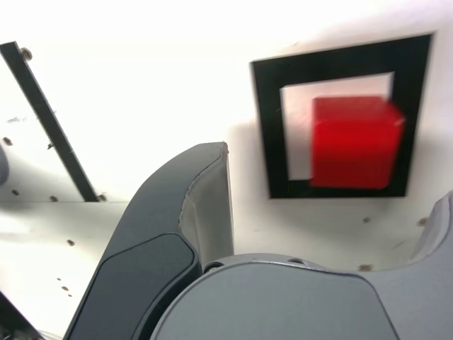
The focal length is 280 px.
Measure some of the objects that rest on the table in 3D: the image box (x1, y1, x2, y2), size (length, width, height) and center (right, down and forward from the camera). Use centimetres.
1. red cube: [310, 96, 405, 189], [4.2, 4.1, 4.2], [7.1, -1.8, 16.2] cm

